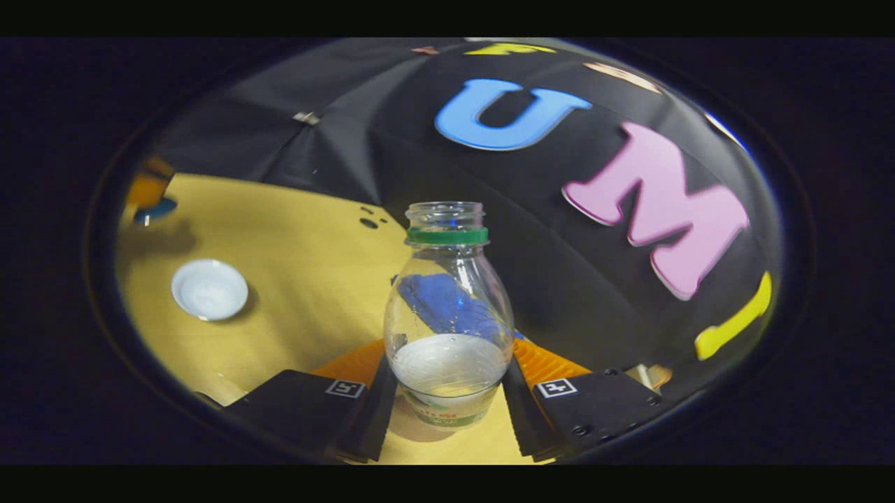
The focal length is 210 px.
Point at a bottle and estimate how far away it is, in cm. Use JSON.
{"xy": [449, 313], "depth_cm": 8.8}
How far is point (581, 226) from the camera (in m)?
0.335
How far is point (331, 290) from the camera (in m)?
0.253
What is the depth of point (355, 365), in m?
0.096
